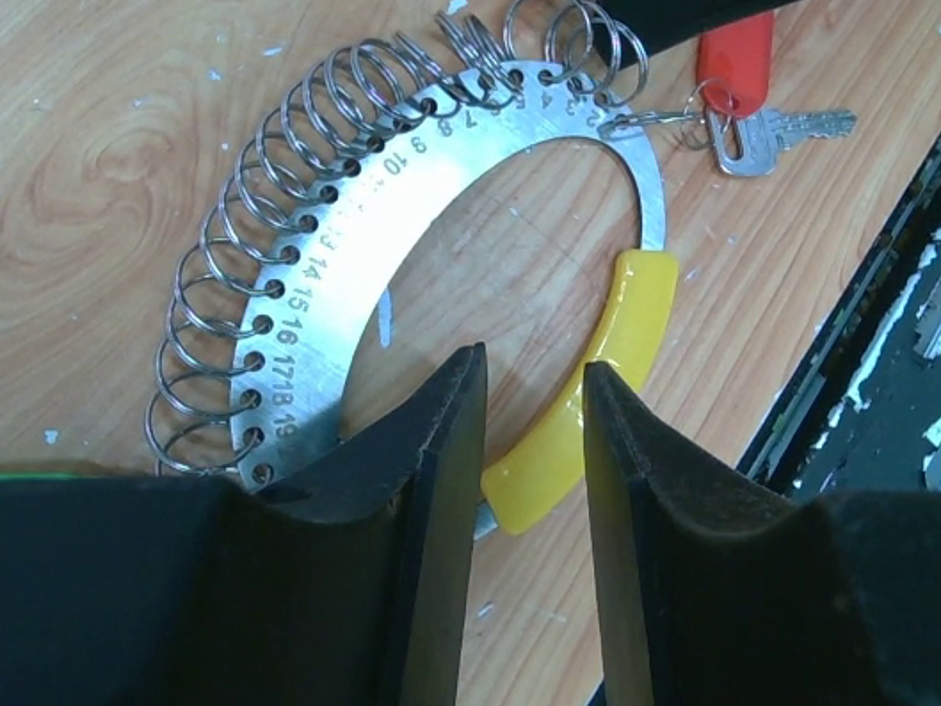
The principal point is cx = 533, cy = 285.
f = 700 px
Q: What are the components, in cm, of the vector that starts at the fingertips and ends at the yellow handle? Use camera axes x right, y up, z forward.
A: (0.3, -2.6, 1.9)
